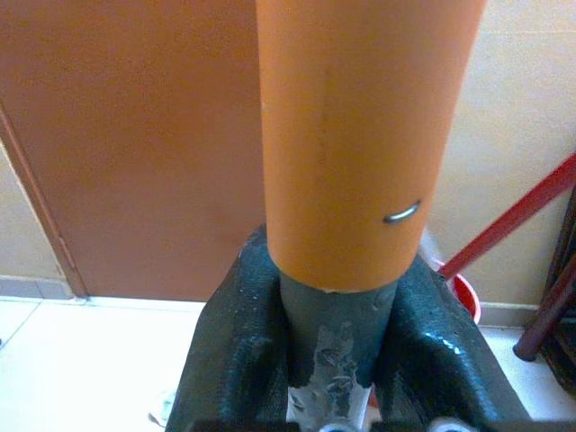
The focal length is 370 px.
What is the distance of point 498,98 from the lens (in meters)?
0.72

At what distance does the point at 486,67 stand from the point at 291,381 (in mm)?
783

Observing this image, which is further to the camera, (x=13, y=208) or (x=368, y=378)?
(x=13, y=208)

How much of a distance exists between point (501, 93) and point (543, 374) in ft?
2.32

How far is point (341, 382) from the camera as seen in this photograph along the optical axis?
7.2 centimetres

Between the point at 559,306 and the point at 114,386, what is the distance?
3.465 feet

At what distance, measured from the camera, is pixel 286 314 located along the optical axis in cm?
6.7

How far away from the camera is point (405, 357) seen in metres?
0.06

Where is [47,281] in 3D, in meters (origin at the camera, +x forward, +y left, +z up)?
(1.059, 0.716, -0.183)

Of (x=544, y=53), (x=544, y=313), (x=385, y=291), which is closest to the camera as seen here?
(x=385, y=291)

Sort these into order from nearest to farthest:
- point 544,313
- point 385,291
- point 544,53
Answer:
point 385,291 → point 544,53 → point 544,313

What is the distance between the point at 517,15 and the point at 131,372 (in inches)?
43.71

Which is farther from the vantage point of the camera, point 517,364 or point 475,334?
point 517,364

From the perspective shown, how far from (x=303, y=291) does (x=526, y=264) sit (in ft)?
3.53

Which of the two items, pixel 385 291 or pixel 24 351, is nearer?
pixel 385 291

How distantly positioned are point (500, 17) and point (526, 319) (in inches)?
31.44

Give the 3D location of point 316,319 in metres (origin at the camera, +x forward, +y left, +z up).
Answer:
(0.062, -0.004, -0.017)

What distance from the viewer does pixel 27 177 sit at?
87.7 cm

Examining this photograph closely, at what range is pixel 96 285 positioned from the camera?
3.517 ft

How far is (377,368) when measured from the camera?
73mm

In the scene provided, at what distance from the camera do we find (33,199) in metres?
0.91

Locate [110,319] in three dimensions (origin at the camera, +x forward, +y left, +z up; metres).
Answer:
(1.028, 0.515, -0.287)

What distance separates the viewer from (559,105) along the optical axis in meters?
0.72
